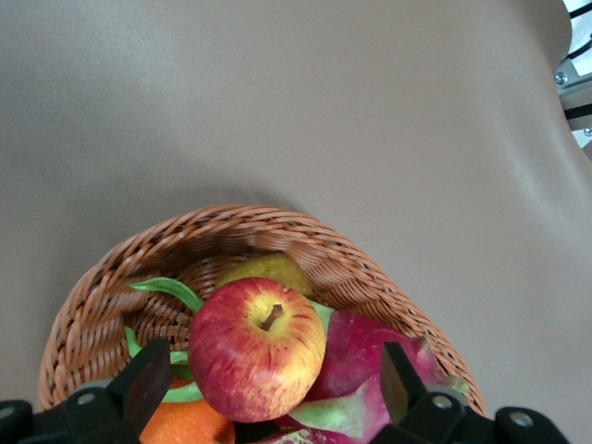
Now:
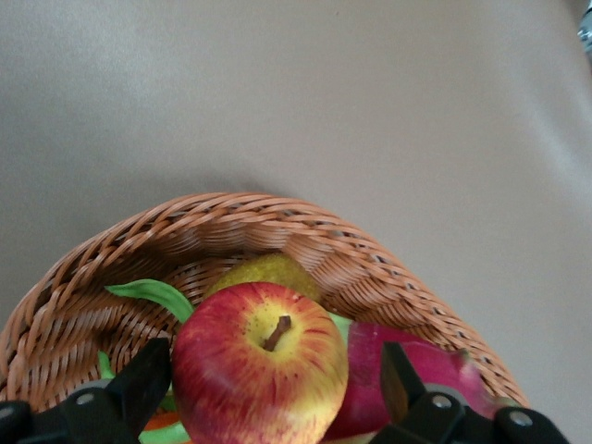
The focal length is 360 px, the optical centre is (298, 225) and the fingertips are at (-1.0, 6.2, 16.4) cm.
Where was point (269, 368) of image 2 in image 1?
[266, 343]
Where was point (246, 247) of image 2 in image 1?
[255, 248]
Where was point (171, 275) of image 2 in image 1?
[191, 266]
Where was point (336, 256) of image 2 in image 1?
[329, 261]
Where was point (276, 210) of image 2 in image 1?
[282, 221]
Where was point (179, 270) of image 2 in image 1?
[198, 263]
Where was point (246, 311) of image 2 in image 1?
[248, 300]
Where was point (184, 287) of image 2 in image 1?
[201, 277]
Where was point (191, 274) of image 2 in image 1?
[207, 267]
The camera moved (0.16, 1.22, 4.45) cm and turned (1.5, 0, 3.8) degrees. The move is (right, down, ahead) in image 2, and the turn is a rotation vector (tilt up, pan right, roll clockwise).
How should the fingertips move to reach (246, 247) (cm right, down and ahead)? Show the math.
Same point in image 1: (255, 248)
Lens distortion: small
Corrected for the turn = (255, 248) rotated by (-1.5, 0, -3.8) degrees = (257, 260)
Parallax in y = 260 − 247 = 13 px
Pixels from centre = 260 − 225 = 35 px
Depth = (focal length × move down − pixels from centre × move ahead) / parallax = (360 × 1.22 − 35 × 4.45) / 13 = (439.2 − 155.75) / 13 = 283.45 / 13 = 21.8 cm
Right of the camera = (x − centre x) × depth / focal length = (246 − 298) × 21.8 / 360 = -3.1 cm
Down from the camera = (y − centre y) × depth / focal length = (247 − 225) × 21.8 / 360 = 1.3 cm
From the fingertips = (right, down, depth) − fingertips = (-3.1, 1.3, 21.8) − (-1.0, 6.2, 16.4) = (-2.1, -4.9, 5.4) cm
Would closing now pinch that exact spot? no
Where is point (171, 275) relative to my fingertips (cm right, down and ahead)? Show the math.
Same point in image 1: (191, 266)
Lens distortion: small
Corrected for the turn = (191, 266) rotated by (-1.5, 0, -3.8) degrees = (194, 283)
Parallax in x = 194 − 171 = 23 px
Pixels from centre = 194 − 298 = -104 px
Depth = (focal length × move right − pixels from centre × move ahead) / parallax = (360 × 0.16 − (-104) × 4.45) / 23 = (57.6 − (-462.8)) / 23 = 520.4 / 23 = 22.6 cm
Right of the camera = (x − centre x) × depth / focal length = (171 − 298) × 22.6 / 360 = -8.0 cm
Down from the camera = (y − centre y) × depth / focal length = (275 − 225) × 22.6 / 360 = 3.1 cm
From the fingertips = (right, down, depth) − fingertips = (-8.0, 3.1, 22.6) − (-1.0, 6.2, 16.4) = (-7.0, -3.1, 6.2) cm
Would closing now pinch that exact spot? no
